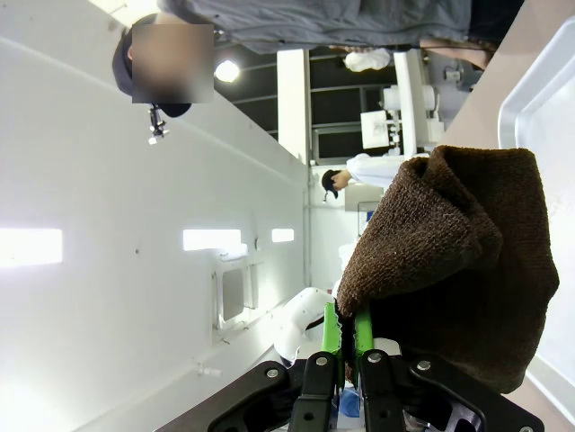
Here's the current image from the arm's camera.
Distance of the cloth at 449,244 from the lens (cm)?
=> Approximately 10.9 centimetres.
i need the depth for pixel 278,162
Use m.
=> Estimated at 5.006 metres.
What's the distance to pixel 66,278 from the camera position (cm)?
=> 145.8 centimetres, roughly.
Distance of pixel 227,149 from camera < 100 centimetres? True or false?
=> False.
